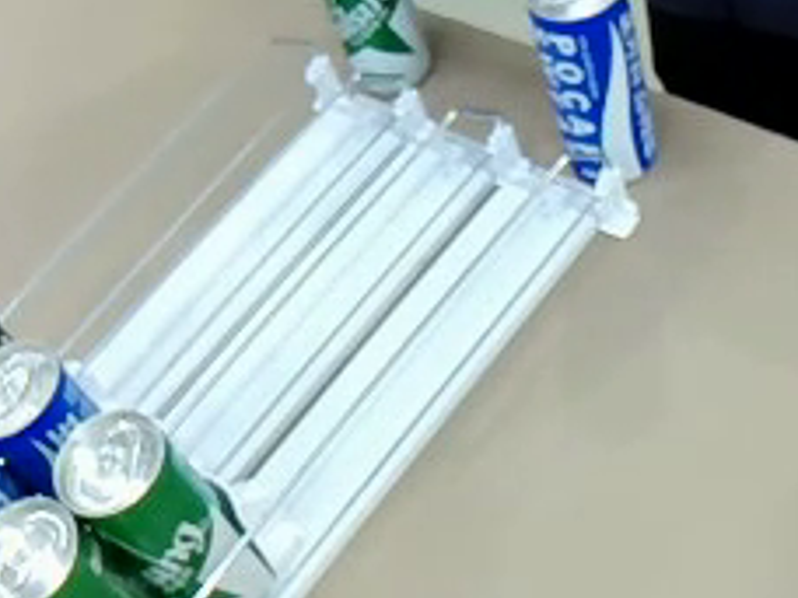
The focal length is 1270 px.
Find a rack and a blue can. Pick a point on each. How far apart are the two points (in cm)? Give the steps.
Rack: at (306, 316), depth ~ 70.9 cm
Blue can: at (579, 1), depth ~ 62.2 cm
Gap across the image ~ 21.6 cm
Depth gap = 70.9 - 62.2 = 8.7 cm
Distance = sqrt(gap across the image**2 + depth gap**2) = sqrt(21.6**2 + 8.7**2) = 23.3 cm
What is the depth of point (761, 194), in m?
0.694
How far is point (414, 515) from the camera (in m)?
0.629
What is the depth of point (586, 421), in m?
0.640
